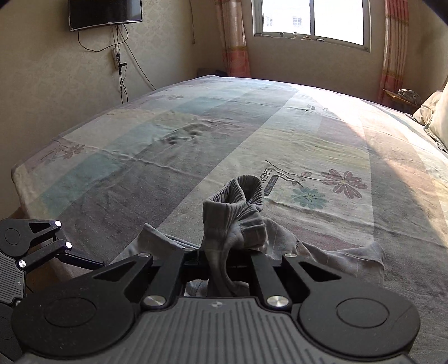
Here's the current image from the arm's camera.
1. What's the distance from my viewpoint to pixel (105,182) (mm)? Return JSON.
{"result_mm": 452}
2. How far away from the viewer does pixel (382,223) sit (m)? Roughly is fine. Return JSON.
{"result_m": 0.30}
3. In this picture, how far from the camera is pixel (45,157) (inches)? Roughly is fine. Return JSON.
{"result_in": 25}
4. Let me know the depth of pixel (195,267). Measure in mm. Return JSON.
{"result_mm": 94}
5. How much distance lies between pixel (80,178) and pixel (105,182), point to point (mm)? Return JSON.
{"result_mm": 109}
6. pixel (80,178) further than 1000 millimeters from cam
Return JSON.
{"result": false}
